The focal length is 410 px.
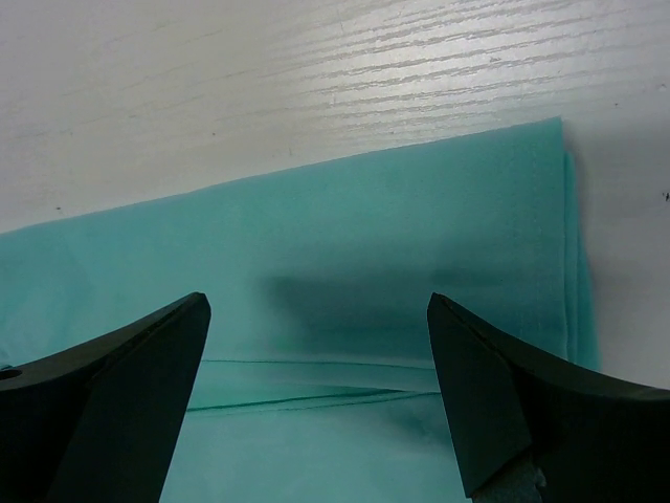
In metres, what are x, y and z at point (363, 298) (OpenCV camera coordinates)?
(0.012, 0.017, 0.172)

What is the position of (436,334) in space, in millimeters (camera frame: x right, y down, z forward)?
(35, 26, 141)

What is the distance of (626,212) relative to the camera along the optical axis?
130mm

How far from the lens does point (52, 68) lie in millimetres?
201

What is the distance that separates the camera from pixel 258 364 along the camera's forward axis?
0.204 meters

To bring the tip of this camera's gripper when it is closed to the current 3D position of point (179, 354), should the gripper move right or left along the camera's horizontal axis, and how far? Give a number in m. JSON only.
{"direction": "left", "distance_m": 0.040}

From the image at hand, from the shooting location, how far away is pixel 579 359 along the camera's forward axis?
147 mm

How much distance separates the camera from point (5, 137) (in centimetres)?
22.8

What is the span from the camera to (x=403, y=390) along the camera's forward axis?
17.9 centimetres

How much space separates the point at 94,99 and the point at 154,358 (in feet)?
0.508

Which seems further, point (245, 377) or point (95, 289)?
point (95, 289)

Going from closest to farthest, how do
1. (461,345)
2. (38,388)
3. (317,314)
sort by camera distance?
(38,388), (461,345), (317,314)

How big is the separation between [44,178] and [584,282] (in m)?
0.268

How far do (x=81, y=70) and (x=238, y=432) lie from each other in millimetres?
202

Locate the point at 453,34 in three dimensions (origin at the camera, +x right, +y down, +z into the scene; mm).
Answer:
(39, -74, 134)

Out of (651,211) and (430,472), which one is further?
(430,472)

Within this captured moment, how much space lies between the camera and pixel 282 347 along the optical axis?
195 millimetres

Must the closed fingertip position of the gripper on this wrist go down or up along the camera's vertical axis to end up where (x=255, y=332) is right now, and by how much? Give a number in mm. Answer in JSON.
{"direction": "down", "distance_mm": 20}

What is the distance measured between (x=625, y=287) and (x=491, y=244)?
0.045 meters

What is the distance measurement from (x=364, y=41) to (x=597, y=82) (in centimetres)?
7.6

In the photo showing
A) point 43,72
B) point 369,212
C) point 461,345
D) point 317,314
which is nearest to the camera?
point 461,345

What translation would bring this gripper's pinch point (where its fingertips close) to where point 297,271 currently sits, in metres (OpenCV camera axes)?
(-0.010, -0.010, 0.031)

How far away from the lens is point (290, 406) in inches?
8.17

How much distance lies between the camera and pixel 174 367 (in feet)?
0.387

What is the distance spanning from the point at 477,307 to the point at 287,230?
84 millimetres

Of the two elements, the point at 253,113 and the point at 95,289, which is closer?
the point at 253,113

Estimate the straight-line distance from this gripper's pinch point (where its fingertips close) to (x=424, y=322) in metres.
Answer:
0.046
